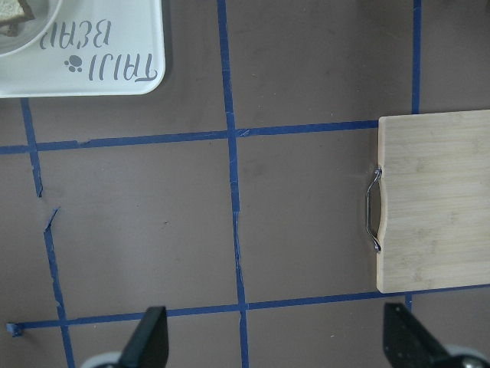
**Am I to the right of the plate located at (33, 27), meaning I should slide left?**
yes

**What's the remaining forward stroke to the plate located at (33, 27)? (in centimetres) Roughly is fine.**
27 cm

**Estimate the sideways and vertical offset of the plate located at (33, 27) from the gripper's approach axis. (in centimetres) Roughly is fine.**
26 cm to the left and 21 cm up

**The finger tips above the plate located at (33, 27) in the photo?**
no

